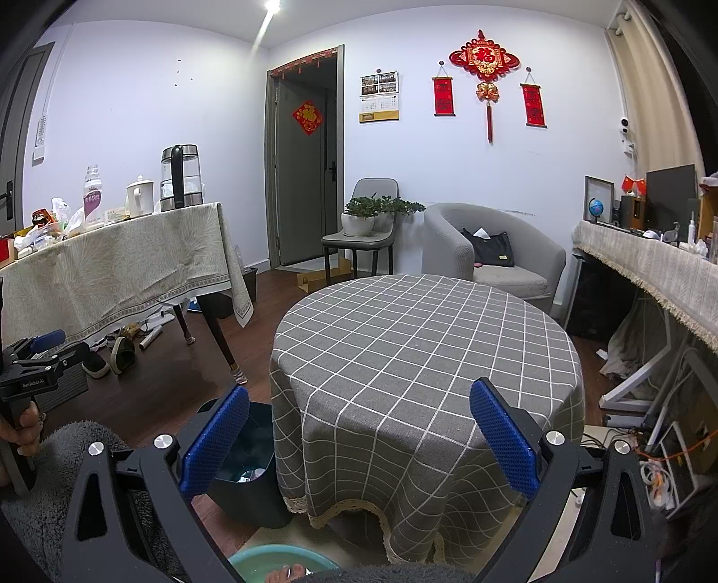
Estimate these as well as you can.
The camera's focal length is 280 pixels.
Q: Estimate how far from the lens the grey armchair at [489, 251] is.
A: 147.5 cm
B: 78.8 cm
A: A
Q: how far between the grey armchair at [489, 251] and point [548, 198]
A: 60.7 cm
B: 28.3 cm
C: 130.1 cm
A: A
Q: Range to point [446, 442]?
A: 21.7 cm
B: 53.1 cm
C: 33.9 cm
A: A
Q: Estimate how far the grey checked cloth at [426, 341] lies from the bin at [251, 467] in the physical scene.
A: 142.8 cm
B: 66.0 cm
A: B
